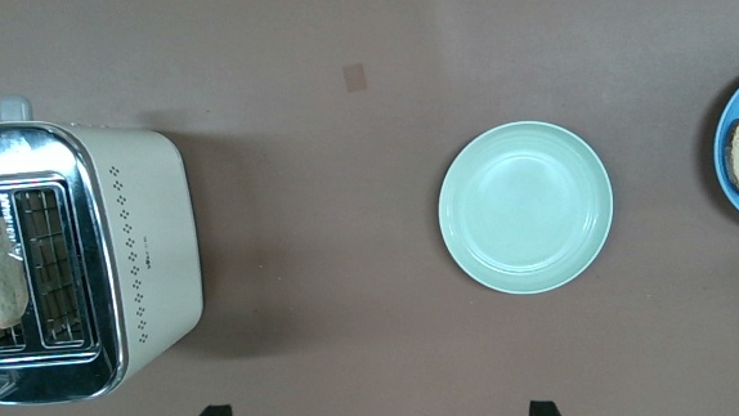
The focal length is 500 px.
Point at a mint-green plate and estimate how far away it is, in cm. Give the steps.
Pixel: (524, 210)
Edge pixels: (439, 207), (612, 207)
Apparent size = 612 - 439 = 173 px
Physical size ≈ 19.9 cm
Distance = focal length × physical size / apparent size = 500 × 19.9 / 173 = 57.5 cm
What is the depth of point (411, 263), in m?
0.604
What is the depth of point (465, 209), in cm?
58.2
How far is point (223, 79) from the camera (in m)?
0.574
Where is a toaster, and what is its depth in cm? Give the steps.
Pixel: (101, 291)
Edge pixels: (101, 128), (101, 394)
Apparent size = 394 - 128 = 266 px
Physical size ≈ 24.2 cm
Distance = focal length × physical size / apparent size = 500 × 24.2 / 266 = 45.5 cm
